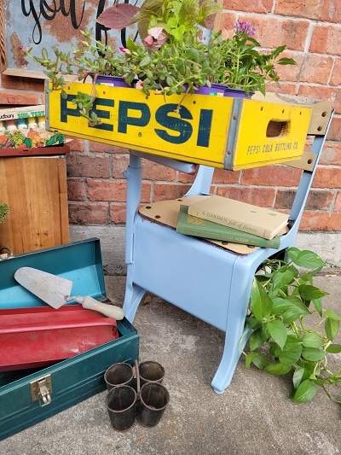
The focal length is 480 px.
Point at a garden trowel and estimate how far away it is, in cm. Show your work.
Location: (60, 291)
Endpoints: (14, 273), (123, 317)
Size in the image = √((123 − 14)² + (317 − 273)²) = 118 px
Real size ≈ 27.9 cm
Distance from the camera = focal length × real size ÷ size in the image = 480 × 27.9 ÷ 118 = 113.5 cm
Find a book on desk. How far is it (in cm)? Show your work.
Location: (239, 216)
Endpoints: (189, 205), (285, 225)
Size in the image = √((285 − 189)² + (225 − 205)²) = 98 px
Real size ≈ 22.2 cm
Distance from the camera = focal length × real size ÷ size in the image = 480 × 22.2 ÷ 98 = 108.7 cm
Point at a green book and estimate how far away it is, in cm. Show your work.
Location: (219, 231)
Endpoints: (177, 220), (279, 247)
Size in the image = √((279 − 177)² + (247 − 220)²) = 106 px
Real size ≈ 23.0 cm
Distance from the camera = focal length × real size ÷ size in the image = 480 × 23.0 ÷ 106 = 104.2 cm
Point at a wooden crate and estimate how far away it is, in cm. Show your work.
Location: (189, 126)
Endpoints: (46, 108), (304, 139)
Size in the image = √((304 − 46)² + (139 − 108)²) = 260 px
Real size ≈ 47.8 cm
Distance from the camera = focal length × real size ÷ size in the image = 480 × 47.8 ÷ 260 = 88.2 cm
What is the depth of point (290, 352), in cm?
105.8
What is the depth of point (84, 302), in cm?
112.1
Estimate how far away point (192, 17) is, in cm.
92.9
